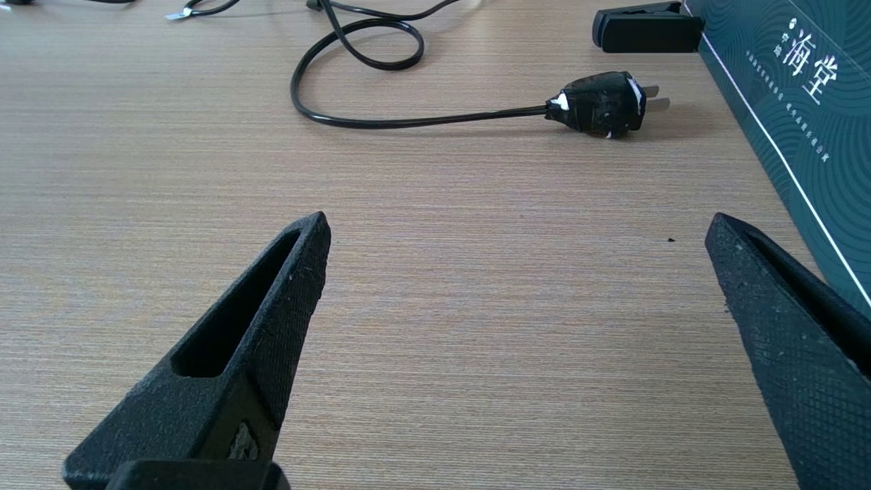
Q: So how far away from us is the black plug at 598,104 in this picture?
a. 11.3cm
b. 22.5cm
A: b
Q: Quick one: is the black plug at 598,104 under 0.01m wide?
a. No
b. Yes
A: a
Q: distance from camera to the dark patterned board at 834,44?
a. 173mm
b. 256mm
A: a
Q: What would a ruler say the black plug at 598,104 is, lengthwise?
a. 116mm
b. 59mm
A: b
